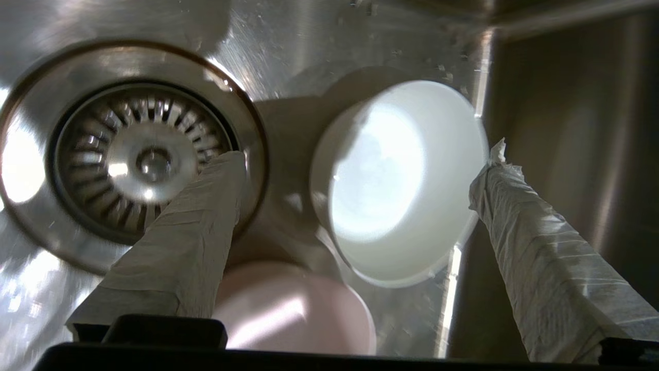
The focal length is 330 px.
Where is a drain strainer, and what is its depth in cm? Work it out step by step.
Pixel: (142, 135)
Endpoints: (69, 208), (190, 95)
Span in pixels = sqrt((190 - 69)^2 + (208 - 95)^2) = 166 px
Actual span ≈ 8.0 cm
Distance from the camera = focal length * actual span / span in pixels = 330 * 8.0 / 166 = 15.9 cm
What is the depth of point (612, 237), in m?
0.206
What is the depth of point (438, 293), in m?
0.308
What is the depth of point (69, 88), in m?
0.151
